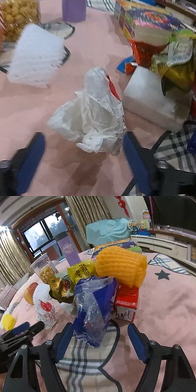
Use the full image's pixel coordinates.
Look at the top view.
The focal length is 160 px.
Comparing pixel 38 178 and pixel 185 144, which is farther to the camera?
pixel 185 144

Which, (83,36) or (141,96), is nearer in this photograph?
(141,96)

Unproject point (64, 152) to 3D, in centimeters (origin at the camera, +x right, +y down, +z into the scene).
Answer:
(-2.9, 5.0, 13.4)

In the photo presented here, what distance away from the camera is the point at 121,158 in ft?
0.452

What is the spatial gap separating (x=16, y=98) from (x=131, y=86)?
13.4 cm

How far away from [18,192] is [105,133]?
77 millimetres

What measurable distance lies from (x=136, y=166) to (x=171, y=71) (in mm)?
83

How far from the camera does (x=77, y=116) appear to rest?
0.126m

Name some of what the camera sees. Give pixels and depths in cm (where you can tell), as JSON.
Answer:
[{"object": "crumpled white paper wrapper", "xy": [92, 113], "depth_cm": 11.9}, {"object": "popcorn jar", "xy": [17, 5], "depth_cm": 22.6}, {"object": "white foam net", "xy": [37, 58]}]

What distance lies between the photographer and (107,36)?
0.999ft

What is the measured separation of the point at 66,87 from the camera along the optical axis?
7.40 inches

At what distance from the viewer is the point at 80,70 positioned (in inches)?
8.44

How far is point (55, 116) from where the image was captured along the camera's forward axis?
12.5 cm

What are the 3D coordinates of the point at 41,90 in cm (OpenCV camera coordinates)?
(-6.9, -0.9, 17.9)

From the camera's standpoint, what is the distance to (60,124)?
122 millimetres

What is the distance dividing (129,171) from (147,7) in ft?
1.350

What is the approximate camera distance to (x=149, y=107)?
0.158 metres
